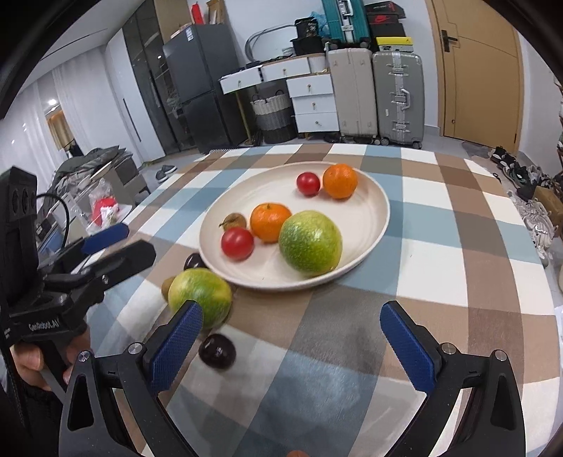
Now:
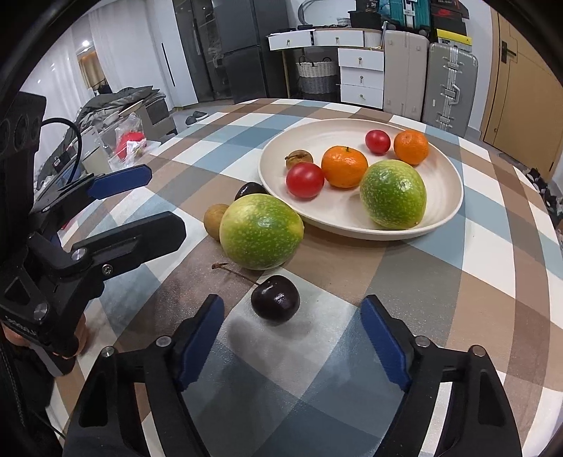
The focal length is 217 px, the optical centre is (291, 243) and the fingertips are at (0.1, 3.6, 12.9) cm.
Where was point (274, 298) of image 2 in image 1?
[214, 351]
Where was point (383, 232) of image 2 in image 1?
[302, 283]
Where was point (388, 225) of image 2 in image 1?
[307, 274]
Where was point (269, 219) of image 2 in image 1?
[196, 292]
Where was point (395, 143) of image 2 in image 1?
[324, 182]
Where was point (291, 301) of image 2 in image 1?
[227, 352]
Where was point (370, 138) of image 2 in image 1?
[300, 182]
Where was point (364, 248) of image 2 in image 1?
[294, 296]
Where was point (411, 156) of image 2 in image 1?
[340, 191]
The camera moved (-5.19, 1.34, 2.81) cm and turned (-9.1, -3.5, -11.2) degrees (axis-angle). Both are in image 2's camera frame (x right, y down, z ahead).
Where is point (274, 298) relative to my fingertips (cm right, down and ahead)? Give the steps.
In image 1: (214, 351)
Lens distortion: too large to triangulate
Depth ≈ 12.4 cm
Right of the camera = (x - centre x) × depth / focal length = (274 - 291) × 12.4 / 217 = -1.0 cm
Down from the camera = (y - centre y) × depth / focal length = (298 - 243) × 12.4 / 217 = 3.1 cm
From the fingertips = (right, down, depth) - fingertips = (-1.0, 3.1, 12.4) - (0.1, 3.6, 12.9) = (-1.1, -0.5, -0.5) cm
Would closing now pinch that exact spot? yes
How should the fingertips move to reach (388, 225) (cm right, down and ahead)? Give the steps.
In image 1: (307, 274)
Lens distortion: too large to triangulate
Depth ≈ 15.3 cm
Right of the camera ≈ 7.3 cm
Down from the camera ≈ -1.3 cm
From the fingertips = (right, down, depth) - fingertips = (7.3, -1.3, 15.3) - (0.1, 3.6, 12.9) = (7.2, -4.9, 2.4) cm
Would closing now pinch that exact spot? no
